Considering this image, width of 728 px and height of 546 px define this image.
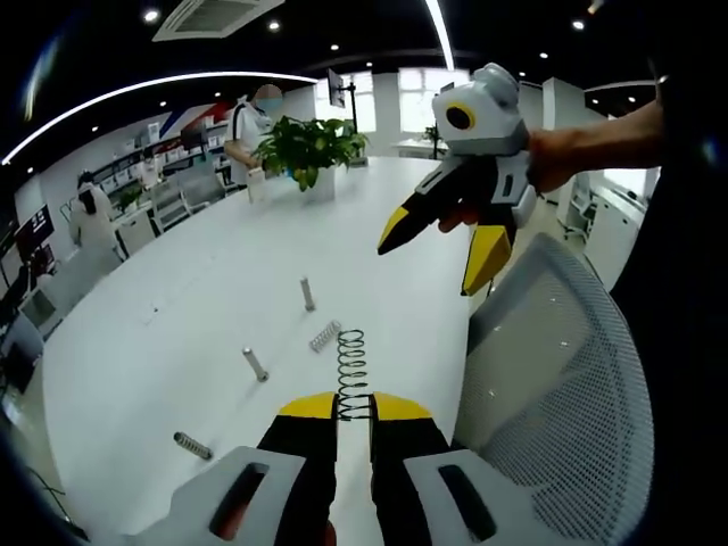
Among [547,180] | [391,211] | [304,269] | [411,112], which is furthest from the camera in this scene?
[411,112]

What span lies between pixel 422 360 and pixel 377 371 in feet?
0.20

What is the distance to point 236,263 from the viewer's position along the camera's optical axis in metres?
0.52

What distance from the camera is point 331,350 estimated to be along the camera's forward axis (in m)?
0.31

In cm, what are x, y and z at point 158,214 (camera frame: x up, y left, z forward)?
(81.0, 233.0, 200.8)

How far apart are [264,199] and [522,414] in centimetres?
106.7

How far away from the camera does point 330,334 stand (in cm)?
32.9

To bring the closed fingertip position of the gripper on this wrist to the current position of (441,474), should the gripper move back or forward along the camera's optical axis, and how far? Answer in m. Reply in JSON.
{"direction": "back", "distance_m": 0.068}

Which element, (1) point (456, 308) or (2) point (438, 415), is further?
(1) point (456, 308)

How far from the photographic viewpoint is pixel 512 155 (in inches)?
5.69

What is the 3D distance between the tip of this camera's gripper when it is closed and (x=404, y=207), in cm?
16.6

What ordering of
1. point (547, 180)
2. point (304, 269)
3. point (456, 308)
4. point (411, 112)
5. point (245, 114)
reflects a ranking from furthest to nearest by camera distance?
1. point (411, 112)
2. point (245, 114)
3. point (304, 269)
4. point (456, 308)
5. point (547, 180)

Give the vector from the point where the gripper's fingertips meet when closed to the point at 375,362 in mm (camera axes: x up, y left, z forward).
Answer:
(-40, -19, 173)

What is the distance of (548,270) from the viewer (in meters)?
0.22

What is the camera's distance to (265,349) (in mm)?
313

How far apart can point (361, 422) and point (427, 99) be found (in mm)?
5794

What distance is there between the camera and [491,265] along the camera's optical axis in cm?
13.2

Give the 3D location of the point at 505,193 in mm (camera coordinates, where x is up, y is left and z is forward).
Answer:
(63, -104, 138)

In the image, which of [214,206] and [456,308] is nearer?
[456,308]

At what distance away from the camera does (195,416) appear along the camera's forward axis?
0.22 m

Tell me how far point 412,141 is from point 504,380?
433.2cm

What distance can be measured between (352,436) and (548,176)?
33.3 cm

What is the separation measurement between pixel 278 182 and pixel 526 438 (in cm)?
143.6

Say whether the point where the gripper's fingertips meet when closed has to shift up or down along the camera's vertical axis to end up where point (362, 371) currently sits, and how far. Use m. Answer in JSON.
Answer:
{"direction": "down", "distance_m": 0.048}

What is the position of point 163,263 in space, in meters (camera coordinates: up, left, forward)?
(0.064, 0.614, 0.575)

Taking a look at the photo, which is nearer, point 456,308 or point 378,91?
point 456,308

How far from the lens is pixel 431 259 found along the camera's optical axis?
0.47 m
